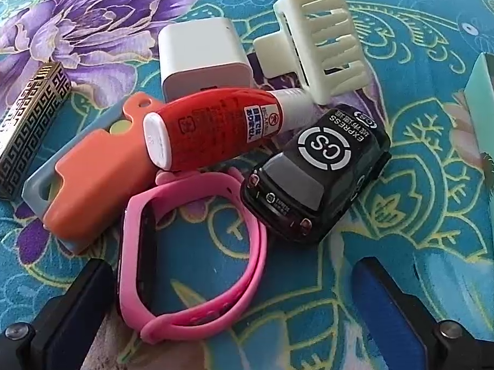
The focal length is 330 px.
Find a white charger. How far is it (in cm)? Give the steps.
Location: (203, 54)
Endpoints: (160, 64), (243, 49)
Span in pixels = √((243 − 160)² + (64 − 49)²) = 84 px
Actual span ≈ 4.0 cm
Distance from the camera = focal length × actual span / span in pixels = 330 × 4.0 / 84 = 15.7 cm
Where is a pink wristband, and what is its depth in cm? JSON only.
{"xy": [206, 320], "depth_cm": 9.5}
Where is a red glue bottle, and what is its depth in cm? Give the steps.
Location: (206, 127)
Endpoints: (217, 88), (240, 153)
Span in pixels = √((240 − 217)² + (153 − 88)²) = 69 px
Actual span ≈ 2.6 cm
Distance from the camera = focal length × actual span / span in pixels = 330 × 2.6 / 69 = 12.4 cm
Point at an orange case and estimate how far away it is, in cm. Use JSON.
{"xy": [107, 168], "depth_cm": 11.7}
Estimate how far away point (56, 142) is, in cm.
15.3
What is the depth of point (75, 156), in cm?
12.1
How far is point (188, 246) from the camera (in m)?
0.120
